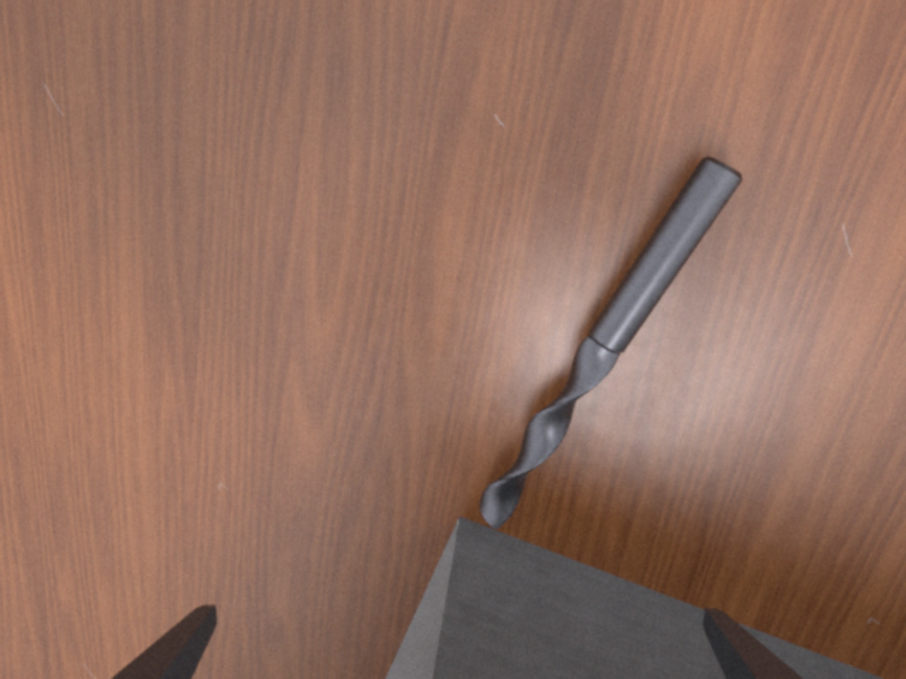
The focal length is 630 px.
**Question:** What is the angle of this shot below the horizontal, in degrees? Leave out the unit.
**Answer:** 69

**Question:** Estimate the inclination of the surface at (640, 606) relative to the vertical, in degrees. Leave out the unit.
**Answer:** 0

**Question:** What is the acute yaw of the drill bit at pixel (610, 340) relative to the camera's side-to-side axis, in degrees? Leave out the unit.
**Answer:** 62

